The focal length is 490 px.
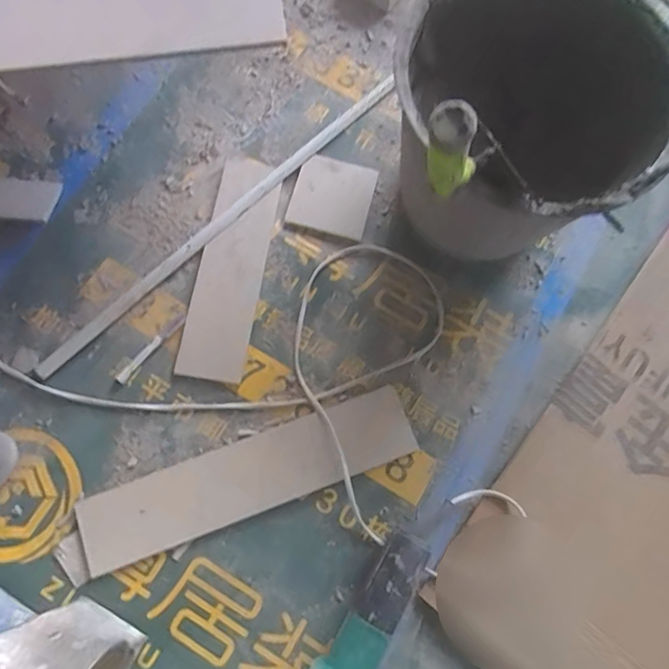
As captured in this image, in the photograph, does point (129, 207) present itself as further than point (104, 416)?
Yes

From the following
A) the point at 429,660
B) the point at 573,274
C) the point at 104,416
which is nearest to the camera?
the point at 429,660

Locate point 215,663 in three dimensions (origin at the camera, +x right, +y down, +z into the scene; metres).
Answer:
(-0.143, 0.398, 0.587)

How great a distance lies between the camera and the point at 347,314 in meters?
0.70

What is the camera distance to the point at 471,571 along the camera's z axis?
0.61 meters

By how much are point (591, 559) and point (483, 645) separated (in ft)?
0.57

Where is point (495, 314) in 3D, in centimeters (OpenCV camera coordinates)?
(23.2, -2.9, 70.2)

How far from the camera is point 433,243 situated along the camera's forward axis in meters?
0.73

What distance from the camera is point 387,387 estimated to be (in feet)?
2.17

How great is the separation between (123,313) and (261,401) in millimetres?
232

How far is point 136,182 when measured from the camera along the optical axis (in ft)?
2.40

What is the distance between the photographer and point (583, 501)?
2.084ft

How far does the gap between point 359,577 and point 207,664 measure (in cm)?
20.9

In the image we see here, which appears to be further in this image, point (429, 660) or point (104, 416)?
point (104, 416)

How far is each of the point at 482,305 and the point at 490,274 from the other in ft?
0.16

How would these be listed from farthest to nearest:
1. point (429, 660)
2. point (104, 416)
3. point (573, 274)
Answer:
1. point (573, 274)
2. point (104, 416)
3. point (429, 660)

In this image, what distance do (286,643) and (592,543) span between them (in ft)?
1.33

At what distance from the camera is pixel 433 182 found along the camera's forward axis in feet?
1.50

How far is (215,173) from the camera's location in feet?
2.44

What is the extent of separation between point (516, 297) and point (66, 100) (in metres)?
0.76

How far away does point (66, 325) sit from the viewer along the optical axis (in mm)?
681

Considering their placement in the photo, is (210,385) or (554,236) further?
(554,236)

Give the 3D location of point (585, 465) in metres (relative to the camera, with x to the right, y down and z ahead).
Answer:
(0.333, 0.174, 0.645)
